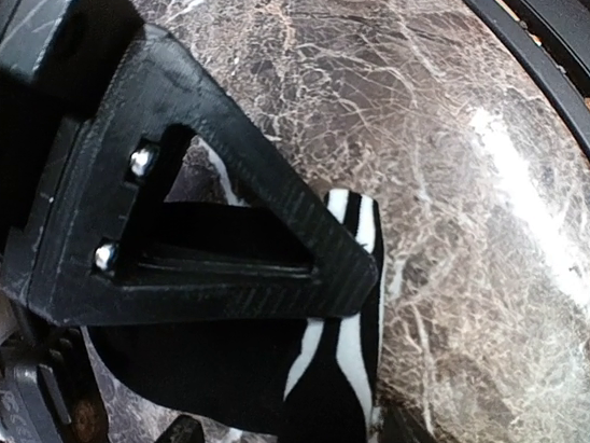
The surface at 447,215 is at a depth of 101 millimetres.
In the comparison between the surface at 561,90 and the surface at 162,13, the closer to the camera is the surface at 561,90.
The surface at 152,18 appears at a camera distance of 191 millimetres.
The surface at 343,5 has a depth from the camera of 132 millimetres.
